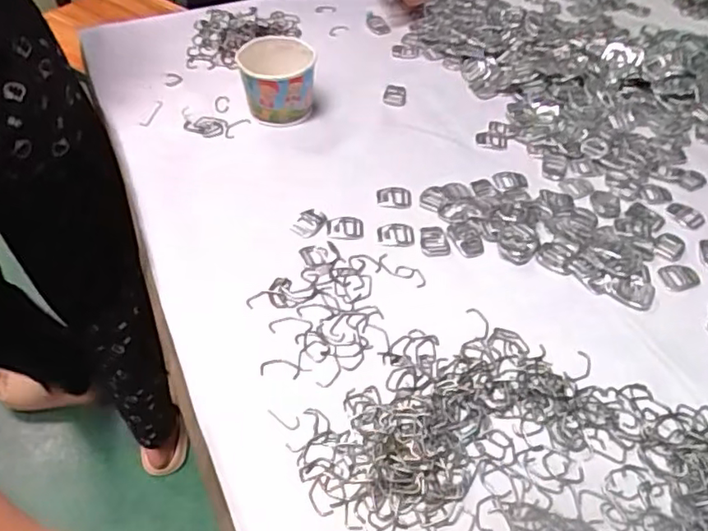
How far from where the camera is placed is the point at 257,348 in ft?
1.69

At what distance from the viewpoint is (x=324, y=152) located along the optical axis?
702mm

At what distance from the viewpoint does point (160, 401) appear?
3.474ft

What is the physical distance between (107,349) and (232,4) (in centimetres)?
58.8

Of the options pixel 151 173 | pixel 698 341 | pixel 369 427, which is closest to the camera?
pixel 369 427

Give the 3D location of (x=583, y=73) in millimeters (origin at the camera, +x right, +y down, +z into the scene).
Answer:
(319, -267, 806)

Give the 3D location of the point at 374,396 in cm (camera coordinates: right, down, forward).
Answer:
(1.7, 11.0, 48.8)

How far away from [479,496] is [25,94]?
58.6 cm

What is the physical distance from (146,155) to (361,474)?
1.472ft

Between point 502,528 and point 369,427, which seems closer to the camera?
point 502,528

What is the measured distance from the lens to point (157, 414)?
3.545 ft

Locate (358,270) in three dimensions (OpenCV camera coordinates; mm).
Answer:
(4, 5, 580)

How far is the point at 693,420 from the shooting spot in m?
0.48

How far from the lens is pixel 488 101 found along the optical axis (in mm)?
793

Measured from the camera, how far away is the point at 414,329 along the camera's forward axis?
533 millimetres

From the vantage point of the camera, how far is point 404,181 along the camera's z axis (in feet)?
2.18

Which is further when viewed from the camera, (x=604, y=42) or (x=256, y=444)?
(x=604, y=42)

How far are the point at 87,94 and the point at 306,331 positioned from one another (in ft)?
1.37

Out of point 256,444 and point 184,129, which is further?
point 184,129

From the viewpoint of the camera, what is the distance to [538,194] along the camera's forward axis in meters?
0.66

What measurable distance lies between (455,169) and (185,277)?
12.77 inches

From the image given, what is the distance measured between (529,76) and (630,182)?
0.22m

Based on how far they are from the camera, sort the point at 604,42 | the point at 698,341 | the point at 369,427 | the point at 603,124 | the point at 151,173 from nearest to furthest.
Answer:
the point at 369,427 < the point at 698,341 < the point at 151,173 < the point at 603,124 < the point at 604,42
